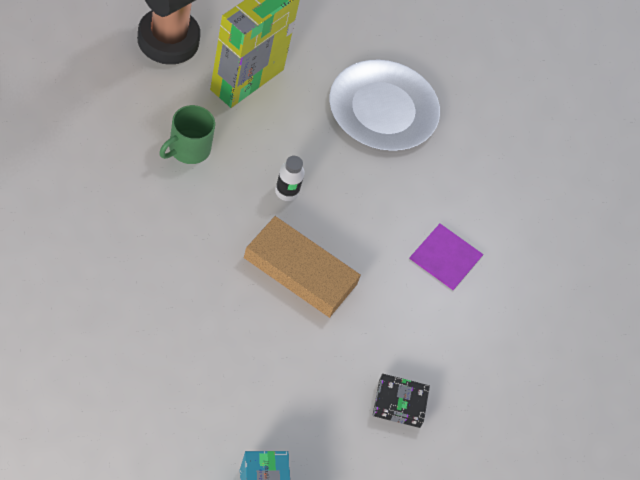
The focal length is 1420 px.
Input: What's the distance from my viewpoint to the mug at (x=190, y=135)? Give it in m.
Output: 2.60
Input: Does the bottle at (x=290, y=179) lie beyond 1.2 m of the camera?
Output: Yes.
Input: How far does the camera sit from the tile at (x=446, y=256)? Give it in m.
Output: 2.55
